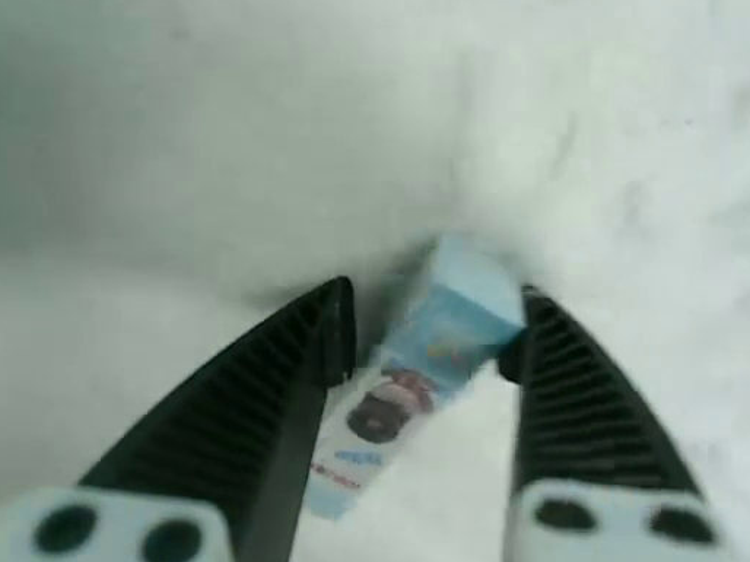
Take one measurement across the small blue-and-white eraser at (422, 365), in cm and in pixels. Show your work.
True size ≈ 7.1 cm
Endpoints: (318, 514), (497, 259)
Size in pixels = √((497 − 318)² + (514 − 259)²) = 312 px
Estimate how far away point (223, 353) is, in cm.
11.2
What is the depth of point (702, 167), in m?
0.14
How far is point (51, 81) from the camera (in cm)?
12.8
